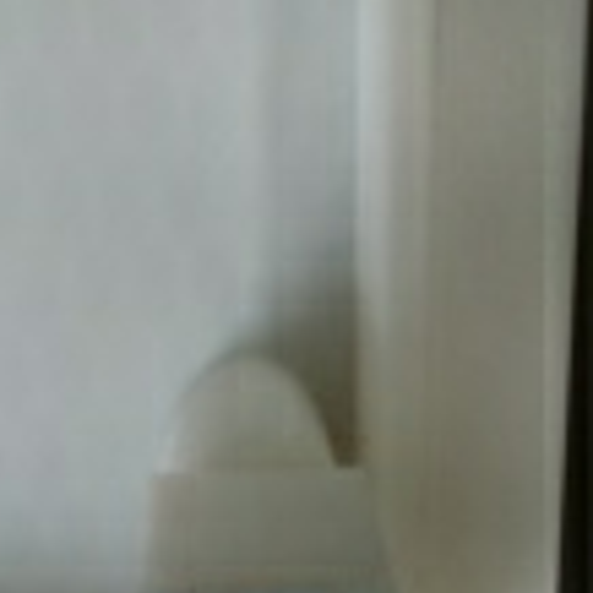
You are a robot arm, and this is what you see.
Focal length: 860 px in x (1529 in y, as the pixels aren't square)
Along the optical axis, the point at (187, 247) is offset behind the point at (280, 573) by 4.3 cm.
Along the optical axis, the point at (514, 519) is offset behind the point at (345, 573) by 2.9 cm.
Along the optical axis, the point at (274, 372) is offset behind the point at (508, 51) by 2.5 cm.
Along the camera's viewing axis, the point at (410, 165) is 12.1 cm out.
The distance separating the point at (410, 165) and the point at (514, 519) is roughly 3.5 cm.
